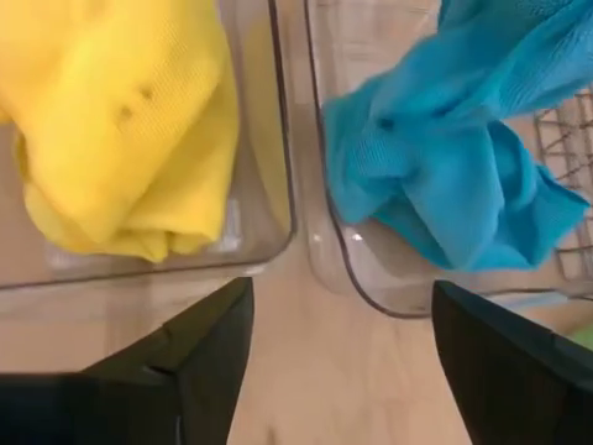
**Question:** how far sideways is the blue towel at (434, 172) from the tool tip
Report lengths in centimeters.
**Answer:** Looks like 5.4 centimeters to the right.

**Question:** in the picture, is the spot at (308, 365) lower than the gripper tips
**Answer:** Yes.

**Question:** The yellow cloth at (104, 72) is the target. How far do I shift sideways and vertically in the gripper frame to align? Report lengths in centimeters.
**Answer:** The gripper should go 10.5 centimeters to the left and 5.7 centimeters up.

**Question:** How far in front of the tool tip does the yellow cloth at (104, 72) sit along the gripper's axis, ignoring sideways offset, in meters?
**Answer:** It's 0.099 meters.

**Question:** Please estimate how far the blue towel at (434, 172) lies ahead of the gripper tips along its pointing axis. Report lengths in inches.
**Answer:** Something like 4.3 inches.

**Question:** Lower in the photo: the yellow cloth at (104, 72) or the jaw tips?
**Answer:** In the photo, the jaw tips appear lower than the yellow cloth at (104, 72).

